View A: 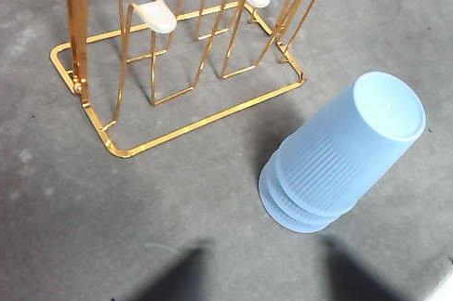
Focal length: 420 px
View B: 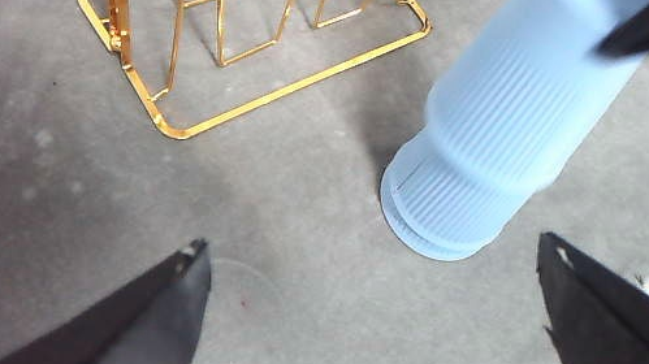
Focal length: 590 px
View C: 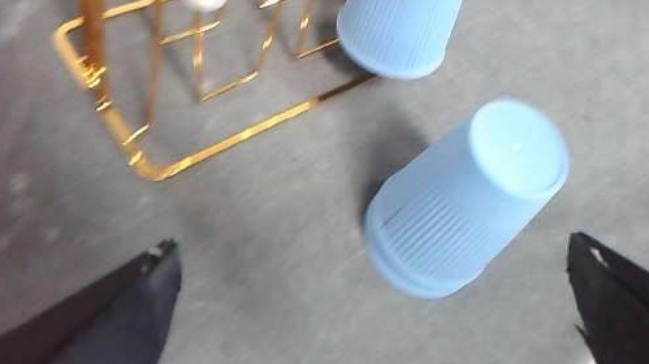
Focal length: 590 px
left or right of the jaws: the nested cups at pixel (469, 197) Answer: Right
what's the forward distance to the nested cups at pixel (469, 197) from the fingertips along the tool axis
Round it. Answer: 17cm
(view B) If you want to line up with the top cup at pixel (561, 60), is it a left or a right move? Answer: Right
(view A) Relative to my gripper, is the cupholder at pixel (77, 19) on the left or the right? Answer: Left
